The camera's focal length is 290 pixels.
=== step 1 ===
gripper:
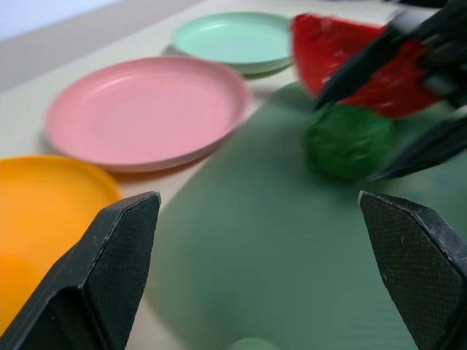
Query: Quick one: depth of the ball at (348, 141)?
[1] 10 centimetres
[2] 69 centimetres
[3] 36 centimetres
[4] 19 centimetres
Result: [4] 19 centimetres
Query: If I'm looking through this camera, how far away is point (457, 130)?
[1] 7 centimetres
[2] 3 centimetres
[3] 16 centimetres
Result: [3] 16 centimetres
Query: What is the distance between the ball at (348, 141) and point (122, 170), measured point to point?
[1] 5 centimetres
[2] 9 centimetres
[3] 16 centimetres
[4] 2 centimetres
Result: [3] 16 centimetres
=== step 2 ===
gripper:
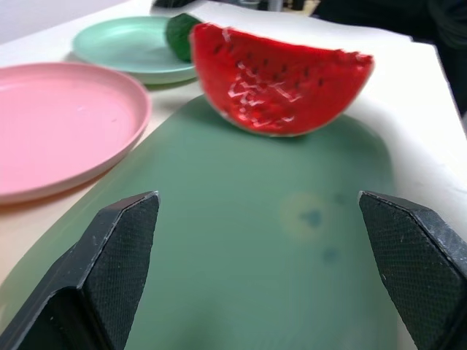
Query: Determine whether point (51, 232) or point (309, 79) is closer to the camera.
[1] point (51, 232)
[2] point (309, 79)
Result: [1] point (51, 232)
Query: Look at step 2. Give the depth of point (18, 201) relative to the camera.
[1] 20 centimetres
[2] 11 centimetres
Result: [1] 20 centimetres
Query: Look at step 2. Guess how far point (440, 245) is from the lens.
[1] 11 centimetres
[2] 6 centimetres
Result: [2] 6 centimetres
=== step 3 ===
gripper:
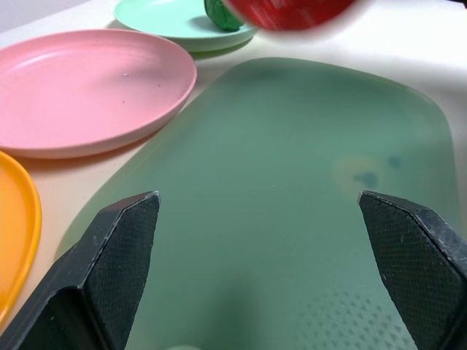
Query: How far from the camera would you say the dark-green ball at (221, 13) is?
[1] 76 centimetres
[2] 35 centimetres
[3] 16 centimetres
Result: [2] 35 centimetres
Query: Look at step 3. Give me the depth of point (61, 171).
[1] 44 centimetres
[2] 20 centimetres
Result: [2] 20 centimetres
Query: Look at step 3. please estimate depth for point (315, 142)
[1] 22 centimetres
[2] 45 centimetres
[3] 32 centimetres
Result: [1] 22 centimetres
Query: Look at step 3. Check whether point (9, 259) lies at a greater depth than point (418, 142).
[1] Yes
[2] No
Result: [2] No
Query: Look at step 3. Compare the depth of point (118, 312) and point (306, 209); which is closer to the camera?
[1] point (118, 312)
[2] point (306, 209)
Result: [1] point (118, 312)
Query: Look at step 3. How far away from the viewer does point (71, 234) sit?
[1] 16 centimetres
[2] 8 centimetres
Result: [1] 16 centimetres
